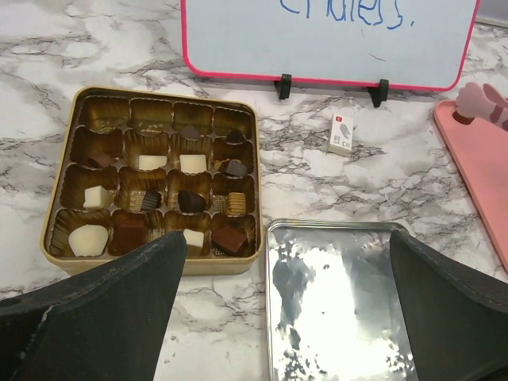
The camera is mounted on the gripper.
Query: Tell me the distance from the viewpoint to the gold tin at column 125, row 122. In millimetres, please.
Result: 364
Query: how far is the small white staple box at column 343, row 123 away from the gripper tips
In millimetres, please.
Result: 350
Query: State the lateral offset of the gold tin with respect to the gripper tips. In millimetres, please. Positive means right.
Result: -180
